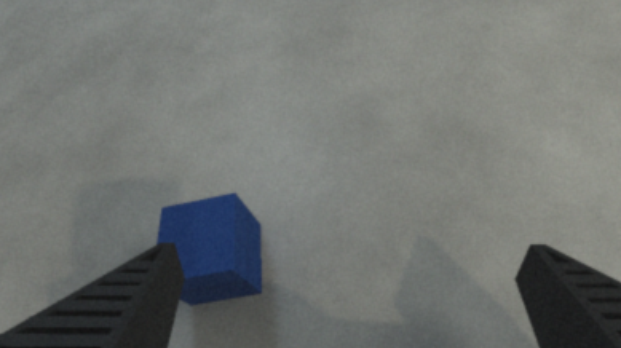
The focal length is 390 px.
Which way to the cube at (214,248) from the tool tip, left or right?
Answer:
left
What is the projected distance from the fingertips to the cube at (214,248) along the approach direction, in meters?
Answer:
0.021
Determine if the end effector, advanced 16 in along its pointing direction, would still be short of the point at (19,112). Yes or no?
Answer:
no
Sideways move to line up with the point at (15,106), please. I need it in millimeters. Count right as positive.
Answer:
-228
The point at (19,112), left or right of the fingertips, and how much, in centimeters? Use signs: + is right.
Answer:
-22.0
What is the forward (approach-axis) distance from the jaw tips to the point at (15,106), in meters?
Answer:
0.171
